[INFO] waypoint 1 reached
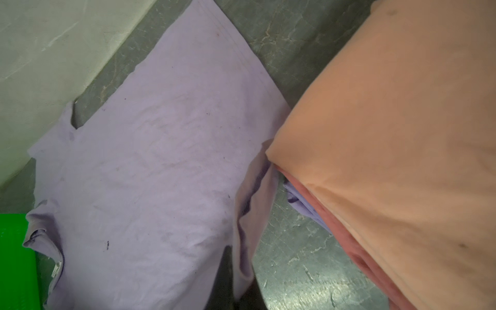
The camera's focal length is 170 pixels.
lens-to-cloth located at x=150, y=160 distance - 0.31 meters
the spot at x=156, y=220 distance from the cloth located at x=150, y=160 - 0.10 meters
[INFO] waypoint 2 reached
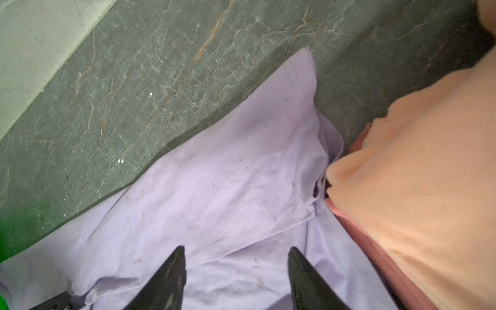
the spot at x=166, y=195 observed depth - 0.24 meters
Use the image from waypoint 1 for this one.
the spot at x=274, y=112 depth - 0.23 meters
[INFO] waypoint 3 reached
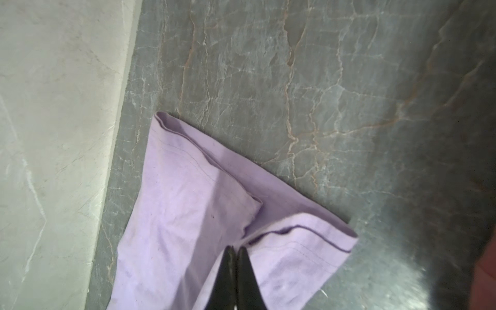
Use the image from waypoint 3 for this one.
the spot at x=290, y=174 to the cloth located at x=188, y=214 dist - 0.12 meters
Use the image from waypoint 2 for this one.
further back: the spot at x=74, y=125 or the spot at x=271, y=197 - the spot at x=74, y=125
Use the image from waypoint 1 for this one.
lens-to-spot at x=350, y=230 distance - 0.13 meters
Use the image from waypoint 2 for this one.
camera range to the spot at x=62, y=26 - 0.30 meters
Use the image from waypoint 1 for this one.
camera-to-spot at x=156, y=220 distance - 0.30 meters
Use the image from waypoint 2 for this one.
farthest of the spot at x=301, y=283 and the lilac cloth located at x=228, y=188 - the lilac cloth located at x=228, y=188
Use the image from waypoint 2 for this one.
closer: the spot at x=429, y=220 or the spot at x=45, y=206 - the spot at x=429, y=220
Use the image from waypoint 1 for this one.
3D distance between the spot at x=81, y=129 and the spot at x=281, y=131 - 0.48 meters
